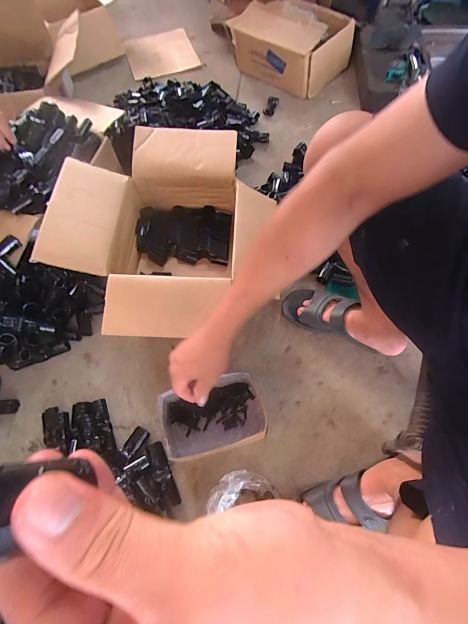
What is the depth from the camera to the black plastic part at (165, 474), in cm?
62.8
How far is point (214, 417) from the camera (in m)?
0.599
